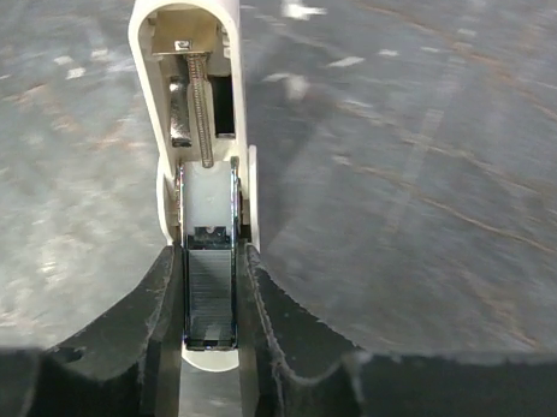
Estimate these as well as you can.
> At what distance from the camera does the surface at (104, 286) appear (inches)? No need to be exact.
~6 in
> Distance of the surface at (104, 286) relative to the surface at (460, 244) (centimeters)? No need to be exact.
~11 cm
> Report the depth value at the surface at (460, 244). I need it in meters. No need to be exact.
~0.16 m
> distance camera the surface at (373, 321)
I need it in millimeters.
~163 mm
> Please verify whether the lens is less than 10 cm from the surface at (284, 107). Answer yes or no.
no
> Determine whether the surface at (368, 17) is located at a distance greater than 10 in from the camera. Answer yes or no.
no
